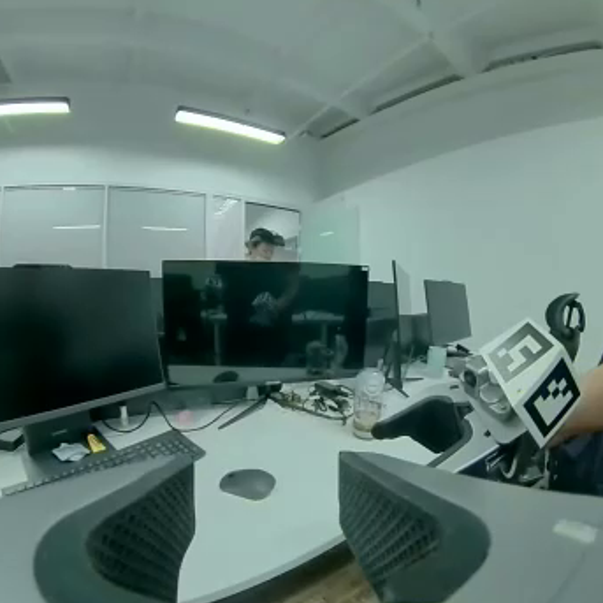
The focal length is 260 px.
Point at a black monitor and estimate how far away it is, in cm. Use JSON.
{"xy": [241, 322], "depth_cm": 74.6}
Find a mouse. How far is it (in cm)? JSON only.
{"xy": [254, 484], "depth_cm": 46.8}
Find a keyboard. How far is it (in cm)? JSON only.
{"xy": [171, 443], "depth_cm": 58.4}
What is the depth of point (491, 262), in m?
2.025
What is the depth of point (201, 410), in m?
0.816
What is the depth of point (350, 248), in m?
3.314
